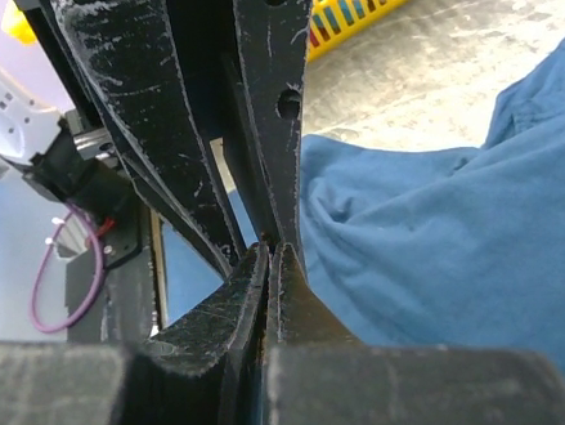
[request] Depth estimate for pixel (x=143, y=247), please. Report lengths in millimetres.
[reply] 578
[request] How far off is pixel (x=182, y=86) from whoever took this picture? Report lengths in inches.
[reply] 4.8
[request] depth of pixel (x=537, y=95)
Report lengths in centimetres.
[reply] 42.1
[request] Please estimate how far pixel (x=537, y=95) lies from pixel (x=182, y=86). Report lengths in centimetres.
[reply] 39.0
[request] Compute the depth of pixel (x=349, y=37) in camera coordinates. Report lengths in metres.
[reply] 0.594
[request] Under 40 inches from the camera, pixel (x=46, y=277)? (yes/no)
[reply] yes
